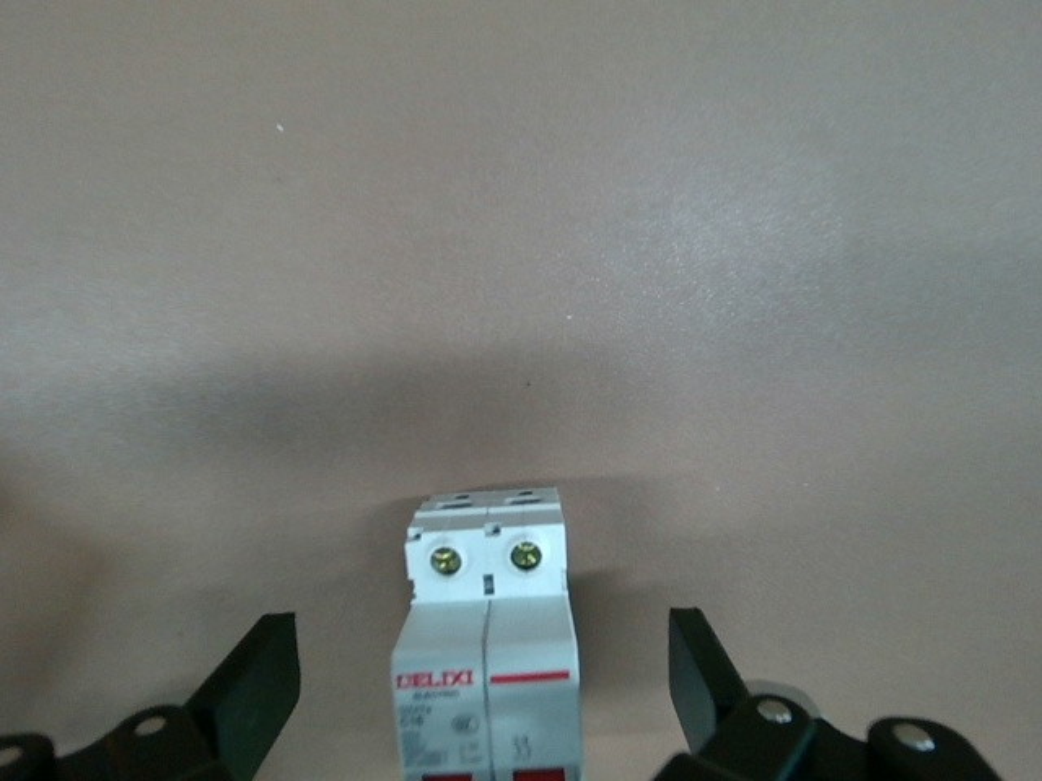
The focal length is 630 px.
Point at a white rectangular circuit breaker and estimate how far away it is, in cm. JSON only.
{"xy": [485, 654], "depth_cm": 12.3}
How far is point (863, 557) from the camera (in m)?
0.18
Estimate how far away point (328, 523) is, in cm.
18.3
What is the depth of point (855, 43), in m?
0.17
